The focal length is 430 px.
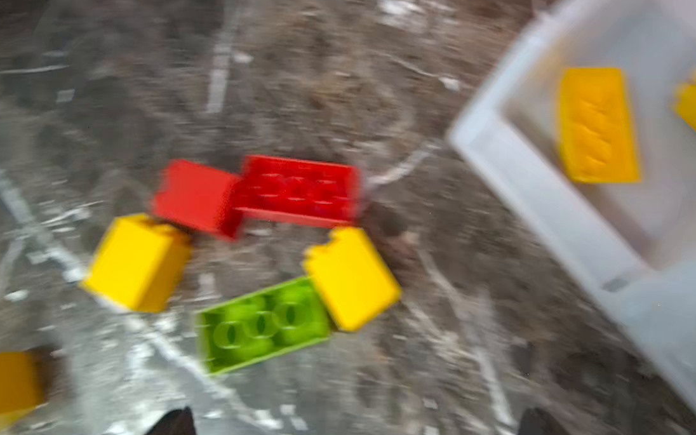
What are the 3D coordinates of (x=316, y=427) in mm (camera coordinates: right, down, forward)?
(-16, 103, 235)

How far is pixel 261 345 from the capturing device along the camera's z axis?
0.23 m

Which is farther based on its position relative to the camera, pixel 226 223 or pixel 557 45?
pixel 226 223

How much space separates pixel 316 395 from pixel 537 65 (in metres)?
0.20

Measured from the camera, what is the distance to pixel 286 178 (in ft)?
0.81

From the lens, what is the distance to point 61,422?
0.813 feet

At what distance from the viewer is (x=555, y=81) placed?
0.26 m

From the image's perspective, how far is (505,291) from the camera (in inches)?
9.48

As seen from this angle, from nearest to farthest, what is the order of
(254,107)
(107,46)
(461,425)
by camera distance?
(461,425)
(254,107)
(107,46)

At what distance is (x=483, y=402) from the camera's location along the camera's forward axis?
0.23 m

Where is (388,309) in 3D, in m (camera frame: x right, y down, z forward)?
(0.023, 0.047, 0.245)

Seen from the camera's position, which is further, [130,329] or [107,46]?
[107,46]

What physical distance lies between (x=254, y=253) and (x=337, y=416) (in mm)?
96

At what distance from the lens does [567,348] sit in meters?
0.23

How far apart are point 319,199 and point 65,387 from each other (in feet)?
0.57

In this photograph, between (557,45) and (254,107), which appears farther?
(254,107)

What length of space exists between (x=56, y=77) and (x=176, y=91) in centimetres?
9.1

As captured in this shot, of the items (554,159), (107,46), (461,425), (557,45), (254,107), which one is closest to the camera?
(557,45)

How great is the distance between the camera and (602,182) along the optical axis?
246mm

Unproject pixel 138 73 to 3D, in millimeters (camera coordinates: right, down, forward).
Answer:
(-146, -94, 292)

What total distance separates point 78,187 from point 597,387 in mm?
324

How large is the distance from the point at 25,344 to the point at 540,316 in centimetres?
29.6

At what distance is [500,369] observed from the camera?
23.3 centimetres
